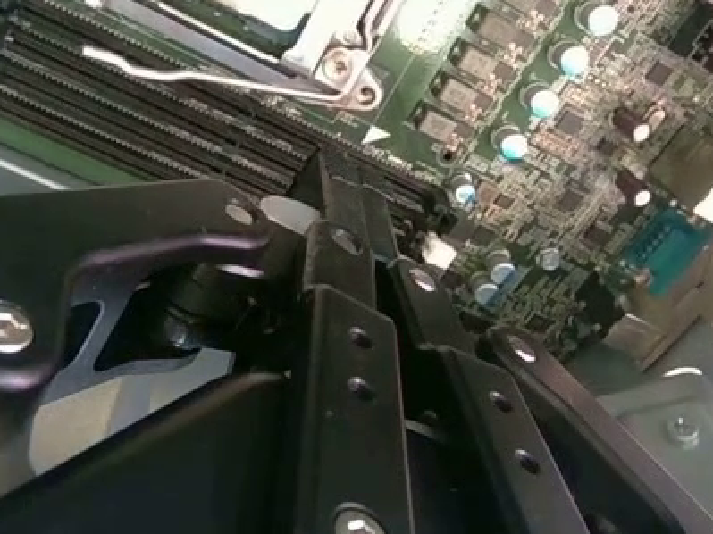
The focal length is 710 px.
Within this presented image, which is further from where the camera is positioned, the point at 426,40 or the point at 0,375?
the point at 426,40

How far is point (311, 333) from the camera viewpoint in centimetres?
8.9

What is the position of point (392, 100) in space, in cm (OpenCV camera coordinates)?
(1.0, -4.9, 20.8)

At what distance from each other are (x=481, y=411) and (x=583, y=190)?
0.155 meters

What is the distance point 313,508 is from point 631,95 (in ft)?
0.609

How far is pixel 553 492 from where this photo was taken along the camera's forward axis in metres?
0.084

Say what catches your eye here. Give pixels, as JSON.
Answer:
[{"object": "thin wire locking lever", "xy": [190, 75]}]

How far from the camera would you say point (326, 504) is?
0.213 feet

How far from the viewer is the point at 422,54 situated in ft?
0.661

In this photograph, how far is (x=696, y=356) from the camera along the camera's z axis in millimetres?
218

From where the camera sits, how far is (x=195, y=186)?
0.109 meters

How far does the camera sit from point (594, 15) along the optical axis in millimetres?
192

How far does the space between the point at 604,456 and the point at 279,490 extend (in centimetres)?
5.5

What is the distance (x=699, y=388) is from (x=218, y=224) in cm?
16.0

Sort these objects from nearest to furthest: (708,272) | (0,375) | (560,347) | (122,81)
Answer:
1. (0,375)
2. (122,81)
3. (708,272)
4. (560,347)

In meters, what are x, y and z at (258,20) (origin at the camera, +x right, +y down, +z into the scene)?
(-0.026, -0.066, 0.186)

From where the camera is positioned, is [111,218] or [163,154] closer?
[111,218]

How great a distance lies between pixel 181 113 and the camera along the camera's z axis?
0.661 feet
